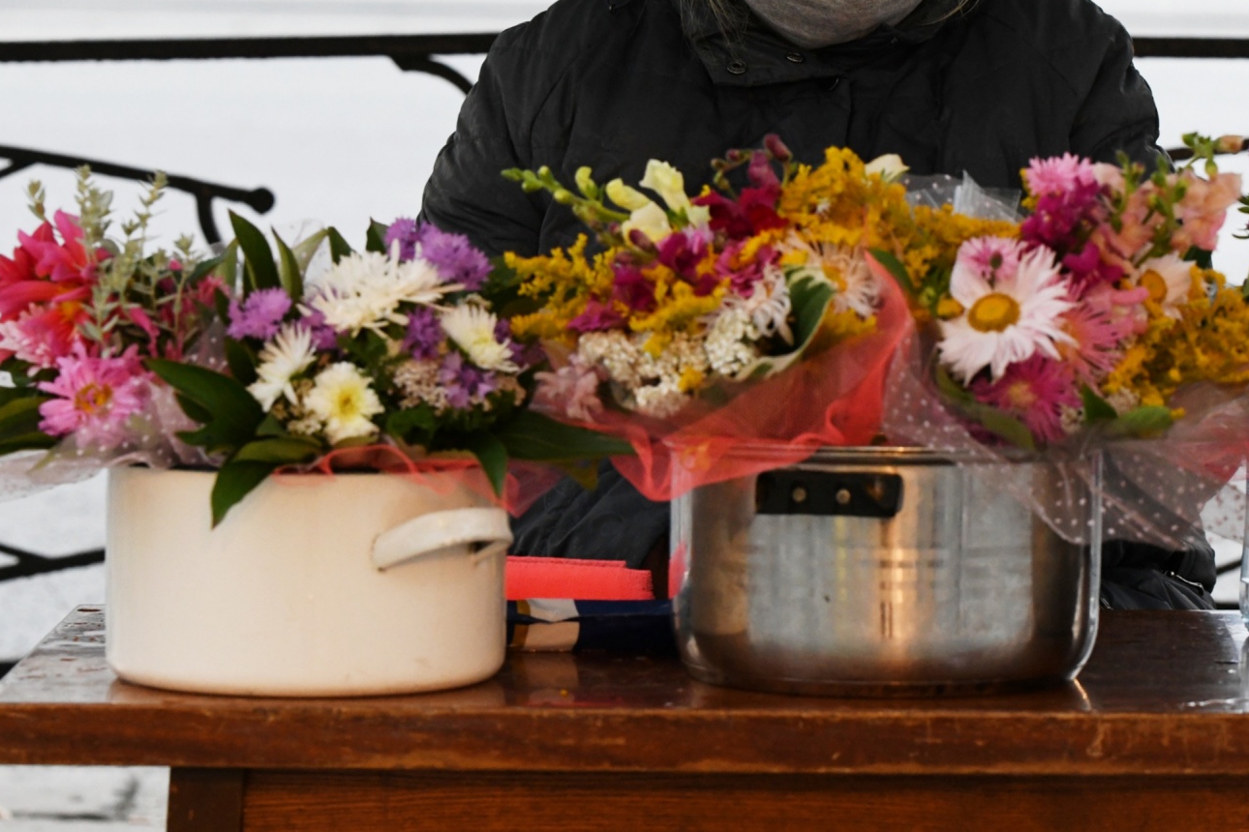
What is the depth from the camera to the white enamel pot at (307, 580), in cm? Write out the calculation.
Edge pixels: (106, 582), (503, 585)
Real span parallel to the image plane ≈ 21.8 cm
Span in pixels = √((503 - 106)² + (585 - 582)²) = 397 px
Focal length ≈ 6890 px
Depth = focal length · real span / span in pixels = 6890 · 21.8 / 397 = 378.3 cm
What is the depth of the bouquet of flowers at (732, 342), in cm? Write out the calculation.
Edge pixels: (510, 320), (910, 320)
Real span parallel to the image plane ≈ 22.1 cm
Span in pixels = 910 - 510 = 400 px
Depth = focal length · real span / span in pixels = 6890 · 22.1 / 400 = 380.7 cm
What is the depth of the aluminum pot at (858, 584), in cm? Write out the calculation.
Edge pixels: (668, 568), (1101, 568)
Real span parallel to the image plane ≈ 23.9 cm
Span in pixels = 1101 - 668 = 433 px
Depth = focal length · real span / span in pixels = 6890 · 23.9 / 433 = 380.3 cm
